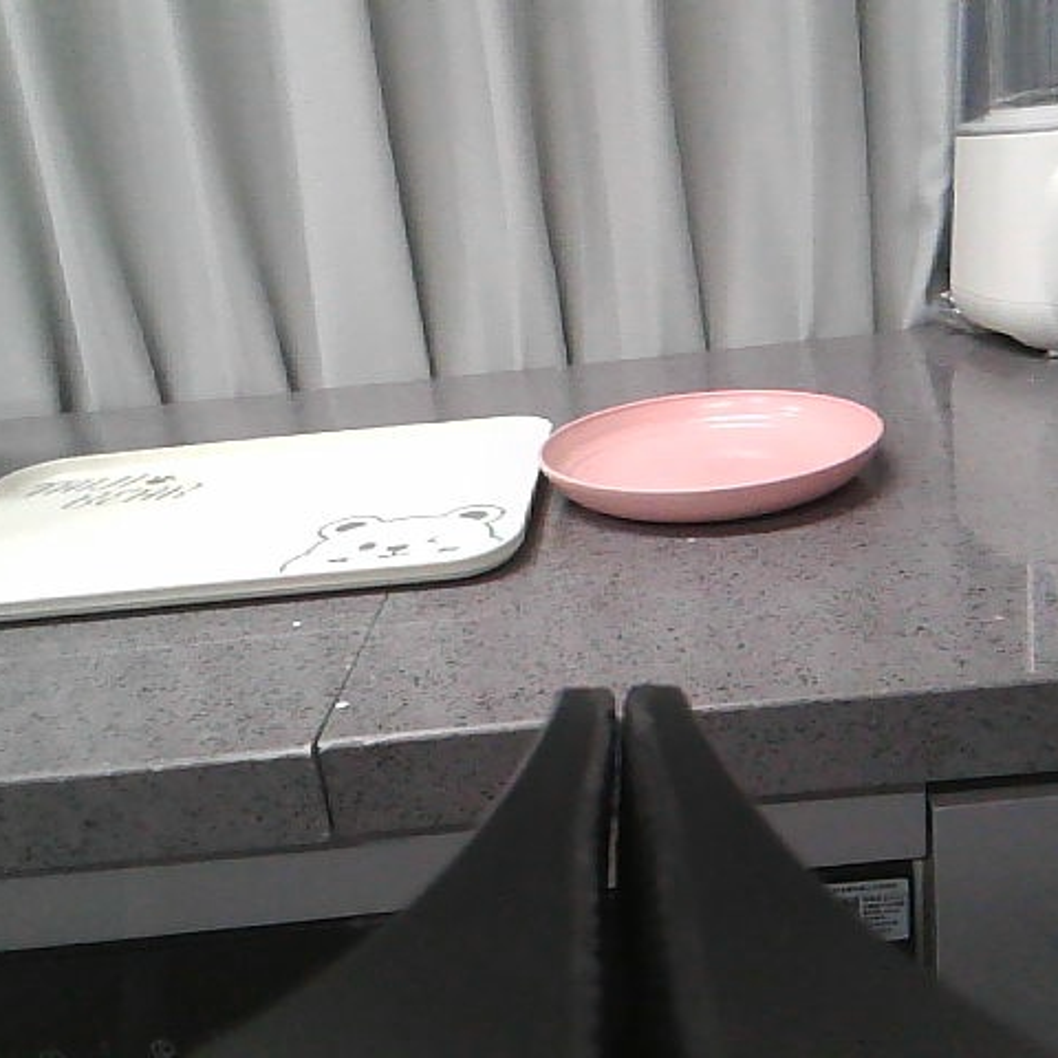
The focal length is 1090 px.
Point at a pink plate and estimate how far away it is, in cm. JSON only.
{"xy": [721, 452], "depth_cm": 66.8}
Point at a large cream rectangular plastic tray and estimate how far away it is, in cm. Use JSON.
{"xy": [393, 505], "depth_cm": 64.3}
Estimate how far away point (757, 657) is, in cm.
43.2
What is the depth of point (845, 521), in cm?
56.0
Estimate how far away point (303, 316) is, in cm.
101.1
